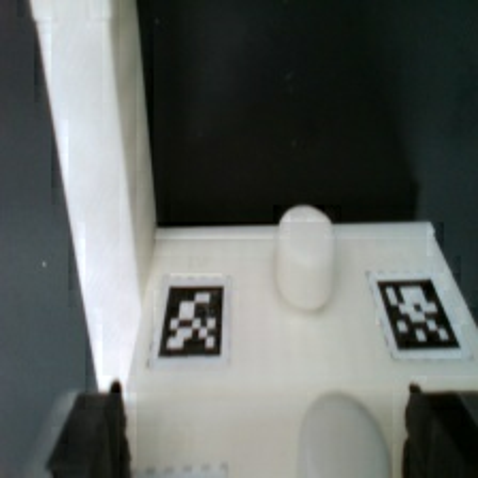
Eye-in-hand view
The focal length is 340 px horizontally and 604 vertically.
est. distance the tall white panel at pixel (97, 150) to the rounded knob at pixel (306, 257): 3 inches
